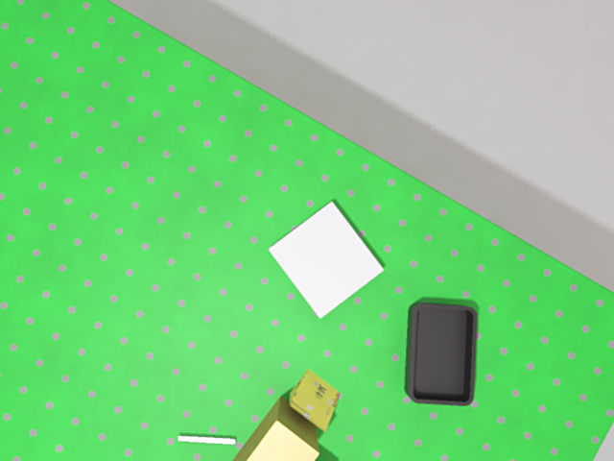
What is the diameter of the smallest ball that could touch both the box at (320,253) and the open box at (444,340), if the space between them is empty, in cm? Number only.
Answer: 5.3
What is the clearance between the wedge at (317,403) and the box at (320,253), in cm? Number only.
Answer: 6.1
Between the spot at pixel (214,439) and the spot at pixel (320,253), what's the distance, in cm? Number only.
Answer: 24.5
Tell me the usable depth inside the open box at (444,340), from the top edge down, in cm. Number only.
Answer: 2.8
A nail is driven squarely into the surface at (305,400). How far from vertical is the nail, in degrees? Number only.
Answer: 63
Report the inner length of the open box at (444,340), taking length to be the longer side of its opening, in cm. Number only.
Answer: 10.2
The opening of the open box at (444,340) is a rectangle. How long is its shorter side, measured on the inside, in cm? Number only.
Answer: 6.4
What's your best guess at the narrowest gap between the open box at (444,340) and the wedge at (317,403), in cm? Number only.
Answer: 7.4
